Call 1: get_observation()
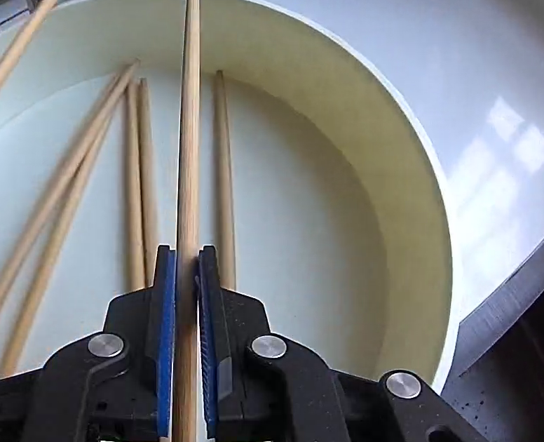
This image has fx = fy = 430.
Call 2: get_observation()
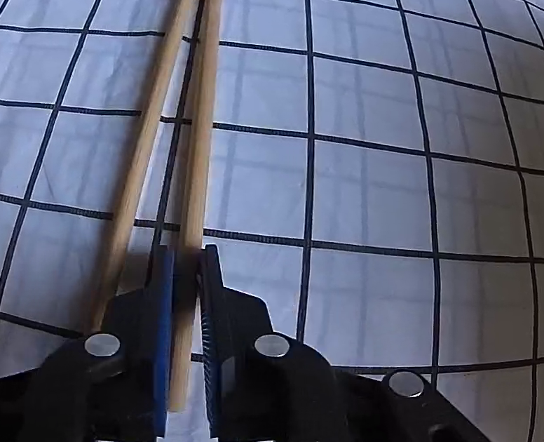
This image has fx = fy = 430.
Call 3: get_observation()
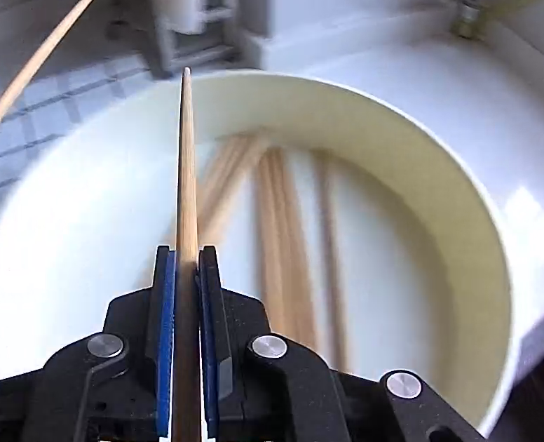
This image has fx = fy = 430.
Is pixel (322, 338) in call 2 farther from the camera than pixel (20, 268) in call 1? no
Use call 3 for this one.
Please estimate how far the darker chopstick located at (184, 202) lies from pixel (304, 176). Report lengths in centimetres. about 18.2 centimeters
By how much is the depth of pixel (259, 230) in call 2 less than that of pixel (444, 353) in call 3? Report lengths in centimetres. 10.2 centimeters
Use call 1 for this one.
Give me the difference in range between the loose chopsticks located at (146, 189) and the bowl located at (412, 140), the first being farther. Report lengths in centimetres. about 4.2 centimeters
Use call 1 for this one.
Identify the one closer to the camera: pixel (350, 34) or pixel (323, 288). pixel (323, 288)
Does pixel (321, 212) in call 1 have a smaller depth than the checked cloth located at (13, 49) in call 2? no
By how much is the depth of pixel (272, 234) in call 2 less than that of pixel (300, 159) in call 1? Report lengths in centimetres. 9.1 centimeters
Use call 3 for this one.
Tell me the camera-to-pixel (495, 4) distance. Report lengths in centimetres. about 41.9 centimeters
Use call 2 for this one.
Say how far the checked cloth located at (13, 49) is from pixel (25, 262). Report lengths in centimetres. about 9.3 centimeters
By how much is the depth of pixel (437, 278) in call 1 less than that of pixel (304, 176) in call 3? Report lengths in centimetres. 15.4 centimeters
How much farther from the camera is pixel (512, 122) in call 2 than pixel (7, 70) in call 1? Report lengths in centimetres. 3.7 centimeters
